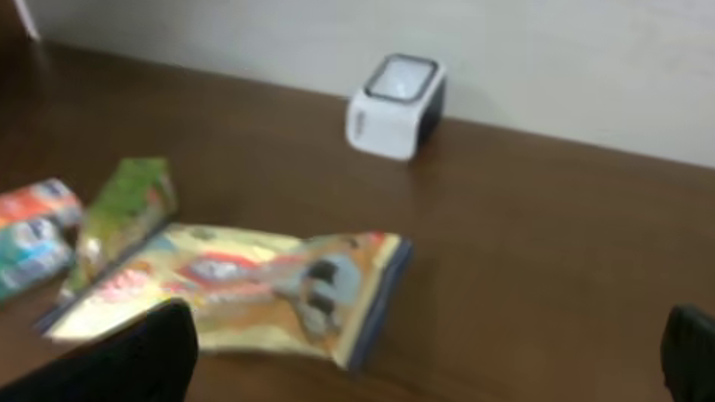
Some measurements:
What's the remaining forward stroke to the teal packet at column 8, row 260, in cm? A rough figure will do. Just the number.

23

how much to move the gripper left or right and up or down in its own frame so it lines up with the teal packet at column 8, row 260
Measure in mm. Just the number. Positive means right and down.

-327, 160

